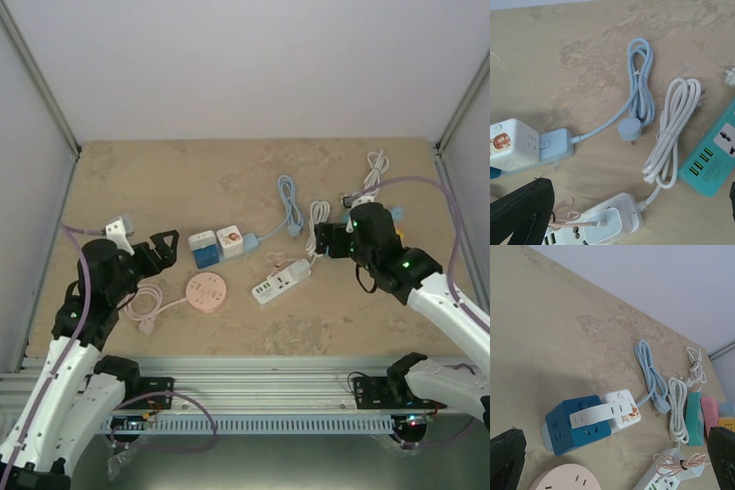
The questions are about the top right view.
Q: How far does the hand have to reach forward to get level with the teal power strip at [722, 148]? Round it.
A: 0.15 meters
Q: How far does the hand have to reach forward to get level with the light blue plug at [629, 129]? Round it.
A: 0.19 meters
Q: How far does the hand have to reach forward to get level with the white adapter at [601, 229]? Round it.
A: 0.07 meters
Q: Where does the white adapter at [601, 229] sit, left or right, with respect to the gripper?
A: left
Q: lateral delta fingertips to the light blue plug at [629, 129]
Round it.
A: left 0.02 meters
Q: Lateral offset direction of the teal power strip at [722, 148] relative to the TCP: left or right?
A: right
